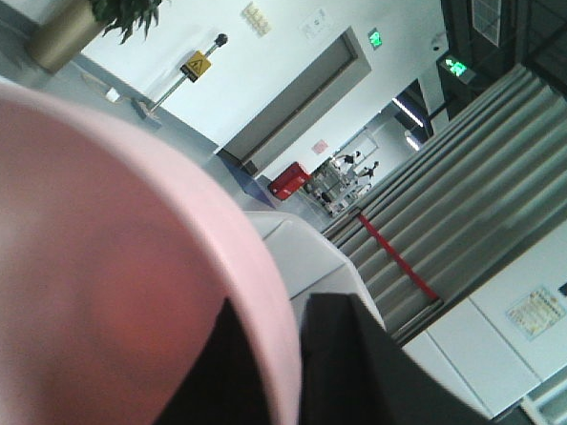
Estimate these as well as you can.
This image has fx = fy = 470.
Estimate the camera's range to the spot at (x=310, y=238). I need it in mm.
It's roughly 1008 mm from the lens.
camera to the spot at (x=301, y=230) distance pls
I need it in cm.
It's roughly 101.2 cm from the lens.
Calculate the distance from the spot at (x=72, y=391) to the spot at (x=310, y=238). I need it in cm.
Somewhere around 86.2 cm.
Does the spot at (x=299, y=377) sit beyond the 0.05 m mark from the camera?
yes
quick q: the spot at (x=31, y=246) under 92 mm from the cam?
no
